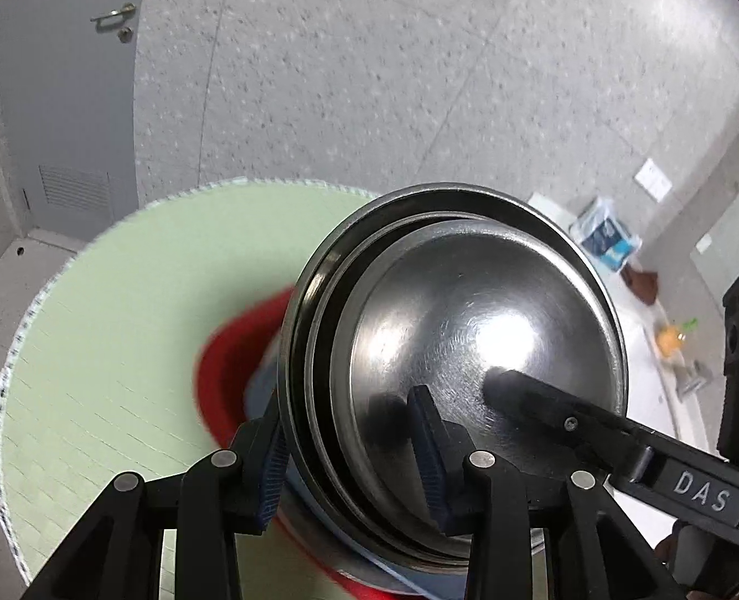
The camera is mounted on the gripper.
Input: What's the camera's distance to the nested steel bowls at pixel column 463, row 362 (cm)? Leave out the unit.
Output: 14.2
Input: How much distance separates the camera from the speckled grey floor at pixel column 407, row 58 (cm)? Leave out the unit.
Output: 71.9
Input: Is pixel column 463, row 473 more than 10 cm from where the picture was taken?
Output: No
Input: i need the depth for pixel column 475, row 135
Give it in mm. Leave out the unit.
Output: 881
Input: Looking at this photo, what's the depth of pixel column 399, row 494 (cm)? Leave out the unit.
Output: 10.6
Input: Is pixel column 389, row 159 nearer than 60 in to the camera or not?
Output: Yes
